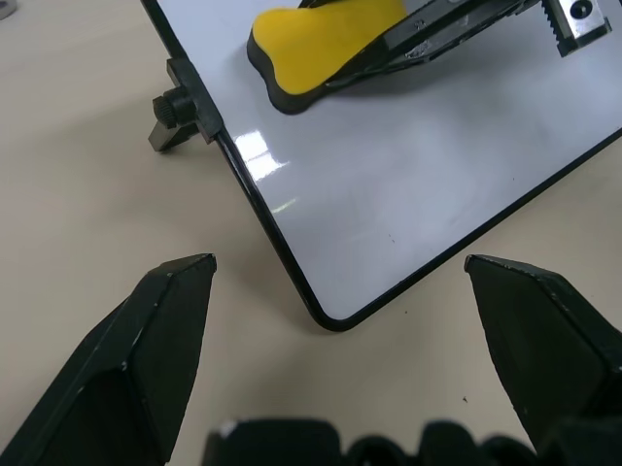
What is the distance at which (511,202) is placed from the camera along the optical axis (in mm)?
180

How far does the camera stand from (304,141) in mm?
154

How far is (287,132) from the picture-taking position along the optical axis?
0.502 feet

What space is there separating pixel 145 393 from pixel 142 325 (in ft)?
0.036

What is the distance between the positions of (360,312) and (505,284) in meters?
0.072

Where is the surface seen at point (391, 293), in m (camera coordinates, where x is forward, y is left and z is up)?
(0.156, -0.032, -0.024)

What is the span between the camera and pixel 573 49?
13.0cm

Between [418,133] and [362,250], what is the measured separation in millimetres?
59

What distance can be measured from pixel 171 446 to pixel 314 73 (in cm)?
12.5

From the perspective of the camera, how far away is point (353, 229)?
155 mm

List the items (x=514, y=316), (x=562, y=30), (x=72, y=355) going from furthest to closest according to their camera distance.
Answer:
(x=562, y=30)
(x=514, y=316)
(x=72, y=355)

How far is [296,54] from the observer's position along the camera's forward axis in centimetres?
14.0

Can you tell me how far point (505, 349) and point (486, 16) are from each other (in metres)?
0.119

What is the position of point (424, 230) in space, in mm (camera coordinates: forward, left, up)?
(164, -48, 2)

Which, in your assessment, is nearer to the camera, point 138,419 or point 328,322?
point 138,419

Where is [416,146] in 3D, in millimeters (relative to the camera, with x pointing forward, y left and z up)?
(167, -46, 39)

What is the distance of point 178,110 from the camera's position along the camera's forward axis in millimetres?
136

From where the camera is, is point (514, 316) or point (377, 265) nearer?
point (514, 316)

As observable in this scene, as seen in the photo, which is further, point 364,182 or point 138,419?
point 364,182

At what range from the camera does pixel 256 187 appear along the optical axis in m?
0.147

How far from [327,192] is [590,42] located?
0.345 ft

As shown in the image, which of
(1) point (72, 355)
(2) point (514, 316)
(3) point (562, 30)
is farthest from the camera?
(3) point (562, 30)

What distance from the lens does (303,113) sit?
0.510ft
